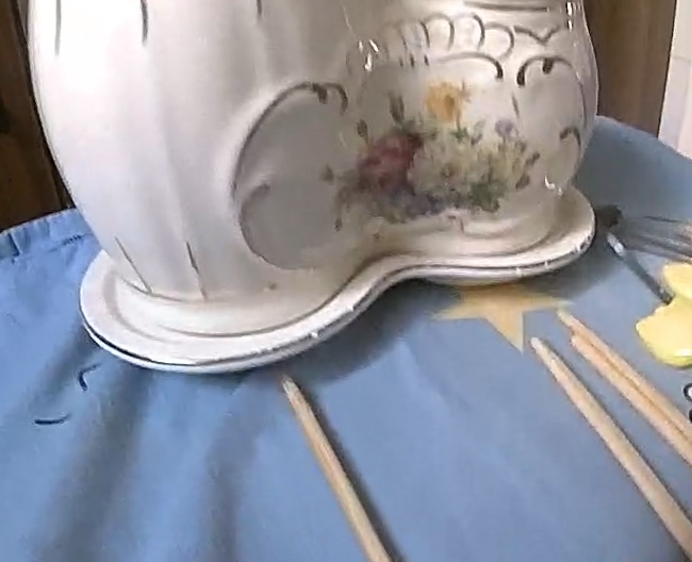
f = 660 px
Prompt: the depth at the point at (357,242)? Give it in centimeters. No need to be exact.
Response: Around 19 centimeters.

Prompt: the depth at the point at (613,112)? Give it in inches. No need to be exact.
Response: About 39 inches.

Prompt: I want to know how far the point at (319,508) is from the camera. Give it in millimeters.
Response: About 155 millimeters from the camera.

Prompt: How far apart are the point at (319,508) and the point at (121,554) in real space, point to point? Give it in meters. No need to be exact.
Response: My estimate is 0.05 meters.

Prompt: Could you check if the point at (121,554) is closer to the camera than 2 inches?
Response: nope

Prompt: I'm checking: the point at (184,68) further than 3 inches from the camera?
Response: yep

